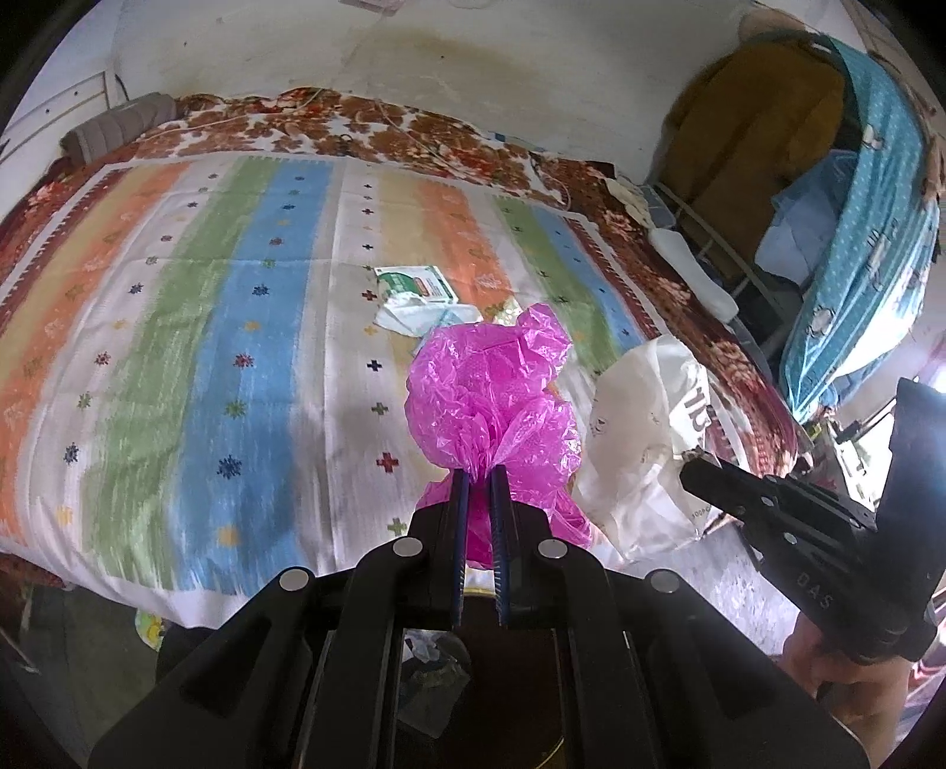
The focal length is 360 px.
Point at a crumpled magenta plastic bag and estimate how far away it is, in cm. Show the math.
Location: (493, 390)
Edge pixels: (419, 448), (577, 428)
Apparent size = √((577 - 419)² + (448 - 428)²) = 159 px
Actual size ≈ 5.9 cm
Depth = focal length · actual size / apparent size = 360 · 5.9 / 159 = 13.4 cm
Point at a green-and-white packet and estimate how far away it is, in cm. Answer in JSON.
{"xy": [416, 281], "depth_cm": 46.0}
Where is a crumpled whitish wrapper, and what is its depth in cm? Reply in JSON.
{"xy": [414, 317], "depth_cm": 42.7}
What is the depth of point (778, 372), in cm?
77.4
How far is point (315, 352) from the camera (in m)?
0.36
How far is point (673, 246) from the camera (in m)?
1.03
